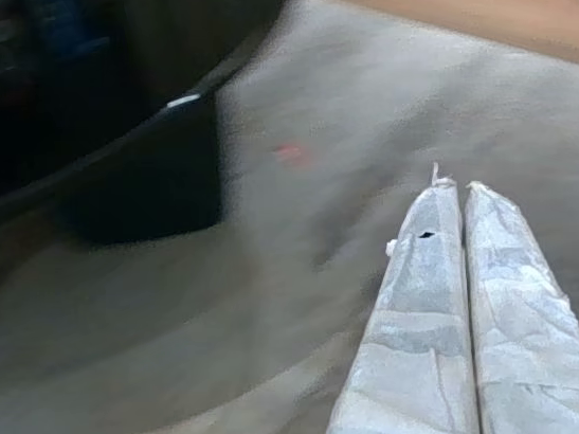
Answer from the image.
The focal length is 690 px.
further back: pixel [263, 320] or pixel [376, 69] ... Pixel [376, 69].
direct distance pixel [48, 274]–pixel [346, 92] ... 62 cm.
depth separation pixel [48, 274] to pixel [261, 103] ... 26 cm.
